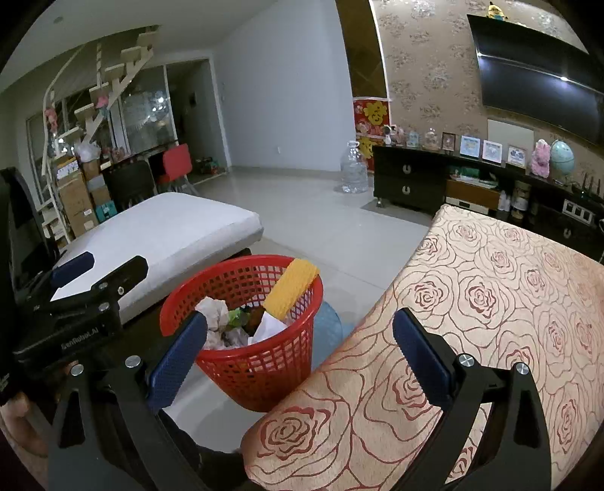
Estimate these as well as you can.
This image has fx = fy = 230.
Operator: Which has more distance from the camera: the spot at (167, 200) or the spot at (475, 348)?
Robot: Of the spot at (475, 348) and the spot at (167, 200), the more distant from the viewpoint is the spot at (167, 200).
Operator: Please report the distance between the lens and the spot at (335, 136). (Unit: centimeters)
Robot: The camera sees the spot at (335, 136) at a depth of 204.8 centimeters.
Operator: Compute the depth of the spot at (437, 340) in camera coordinates. (Unit: centimeters)
Robot: The distance from the camera to the spot at (437, 340) is 7.9 centimeters.
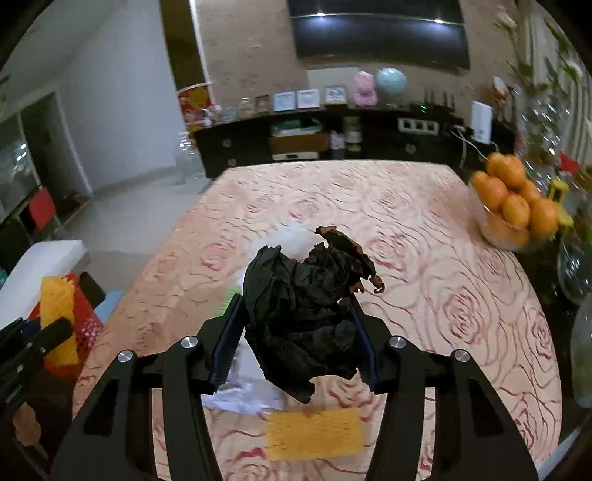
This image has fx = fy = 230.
Operator: Which has more distance from the camera: the spot at (440, 170) or the spot at (401, 357)?
Robot: Of the spot at (401, 357) and the spot at (440, 170), the more distant from the viewpoint is the spot at (440, 170).
Operator: Please report the distance between the lens and the spot at (221, 370). (Unit: centimeters)
Robot: The camera sees the spot at (221, 370) at a depth of 6.9 centimeters.
Operator: Compute the depth of the spot at (373, 360) in camera coordinates. (Unit: centimeters)
Robot: The distance from the camera to the spot at (373, 360) is 6.7 centimeters.
